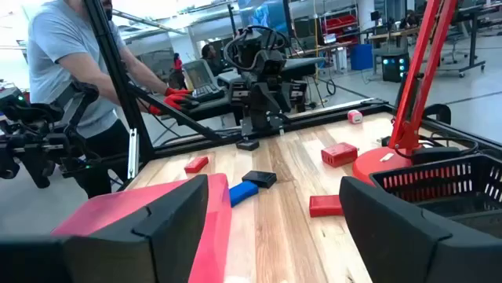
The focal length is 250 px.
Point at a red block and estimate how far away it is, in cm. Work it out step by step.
Pixel: (339, 154)
Opposite edges: (323, 160), (356, 148)
Apparent size = sqrt((356 - 323)^2 + (160 - 148)^2) = 35 px
Real size: about 6.8 cm
Distance from the camera = focal length * real size / apparent size = 250 * 6.8 / 35 = 48.6 cm
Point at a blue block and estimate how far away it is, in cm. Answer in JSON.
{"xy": [245, 189], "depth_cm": 46.7}
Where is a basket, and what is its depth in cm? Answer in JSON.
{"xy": [452, 187], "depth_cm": 34.6}
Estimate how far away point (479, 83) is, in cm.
362.2
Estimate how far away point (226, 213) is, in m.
0.39
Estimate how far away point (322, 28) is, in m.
5.29
